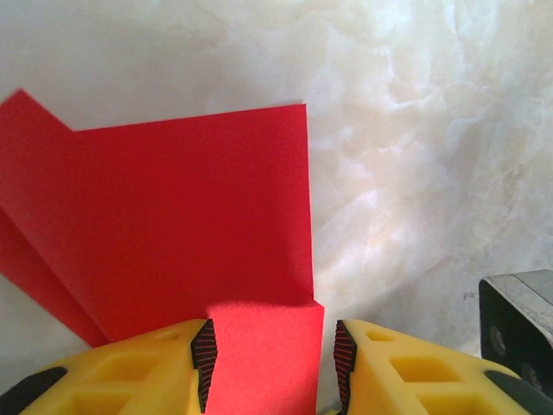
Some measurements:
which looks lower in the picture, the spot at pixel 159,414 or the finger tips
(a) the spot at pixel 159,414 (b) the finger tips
a
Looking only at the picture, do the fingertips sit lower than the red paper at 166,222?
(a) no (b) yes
b
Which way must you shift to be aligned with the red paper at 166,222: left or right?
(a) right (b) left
b
